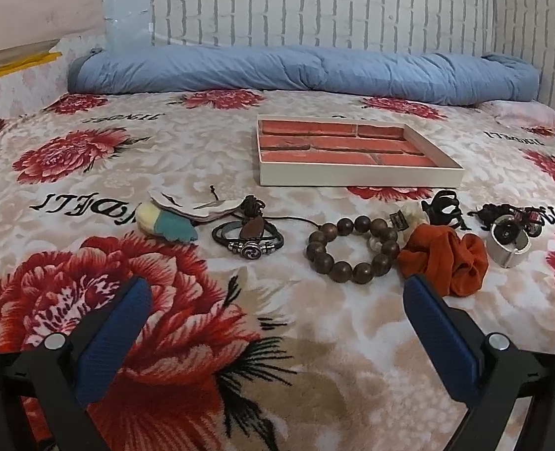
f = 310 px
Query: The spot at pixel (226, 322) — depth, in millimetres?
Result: 223 mm.
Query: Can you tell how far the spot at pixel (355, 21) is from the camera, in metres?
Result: It's roughly 1.196 m from the lens.
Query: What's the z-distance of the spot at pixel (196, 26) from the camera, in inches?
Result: It's roughly 47.6 in from the lens.
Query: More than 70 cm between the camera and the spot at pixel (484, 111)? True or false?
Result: true
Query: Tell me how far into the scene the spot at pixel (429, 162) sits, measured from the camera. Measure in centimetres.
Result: Looks like 51.8 cm.
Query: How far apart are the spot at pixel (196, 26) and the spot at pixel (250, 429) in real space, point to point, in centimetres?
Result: approx 155.0 cm
